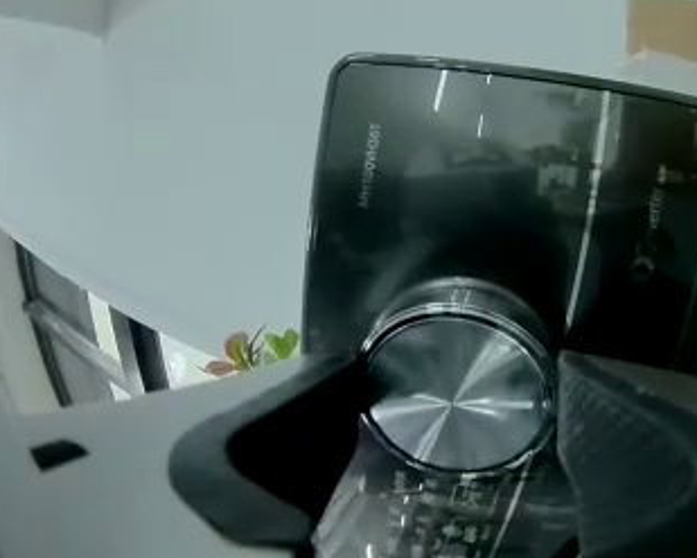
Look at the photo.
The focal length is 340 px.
Which is the more distant of the spot at pixel <192, 141> and the spot at pixel <452, 59>?
spot at pixel <192, 141>

Which is nearer in depth, the spot at pixel <501, 504> or the spot at pixel <479, 403>?
spot at pixel <479, 403>

Could you figure out which of the spot at pixel <576, 120> and the spot at pixel <375, 3> is farther away?
spot at pixel <375, 3>

